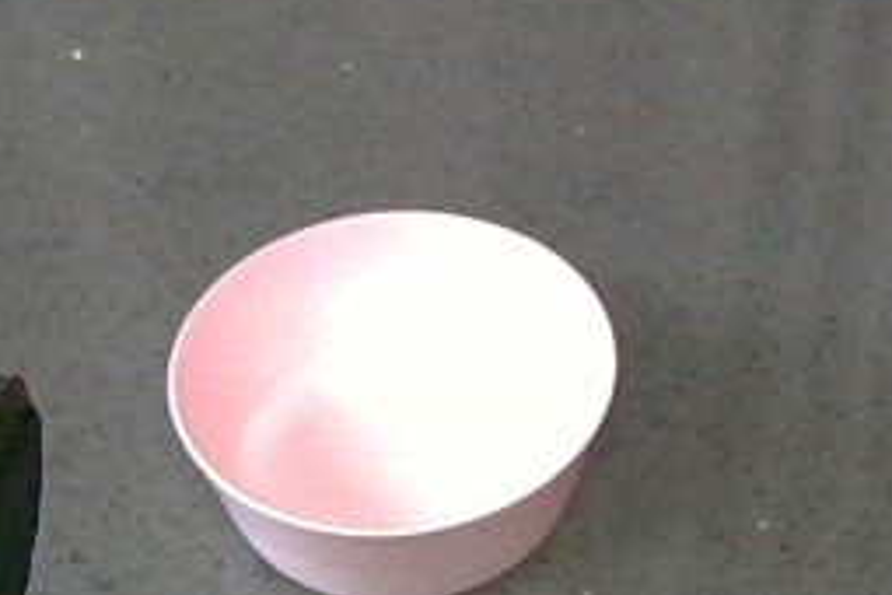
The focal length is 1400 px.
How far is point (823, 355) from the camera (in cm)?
44.3
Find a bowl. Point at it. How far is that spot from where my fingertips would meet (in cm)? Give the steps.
Where the fingertips would meet: at (610, 417), depth ≈ 10.0 cm
Bowl: at (386, 386), depth ≈ 42.9 cm
Ahead = object depth - fingertip depth = 42.9 - 10.0 = 32.9 cm
Right of the fingertips ≈ -4.3 cm
Down from the fingertips ≈ 6.4 cm
Straight-line distance = √(ahead² + right² + down²) = √(32.9² + (-4.3)² + 6.4²) = 33.8 cm
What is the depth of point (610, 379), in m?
0.377
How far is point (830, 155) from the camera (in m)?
0.539
